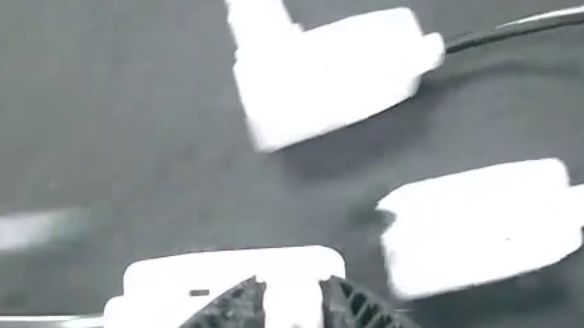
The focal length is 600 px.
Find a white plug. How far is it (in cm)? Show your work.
Location: (467, 230)
Edge pixels: (476, 170), (500, 279)
Apparent span = sqrt((500 - 476)^2 + (279 - 170)^2) = 112 px
Actual span: about 3.2 cm
Distance from the camera = focal length * actual span / apparent span = 600 * 3.2 / 112 = 17.1 cm
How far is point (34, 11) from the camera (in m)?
0.218
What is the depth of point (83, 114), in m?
0.207
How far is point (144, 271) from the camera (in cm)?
15.1
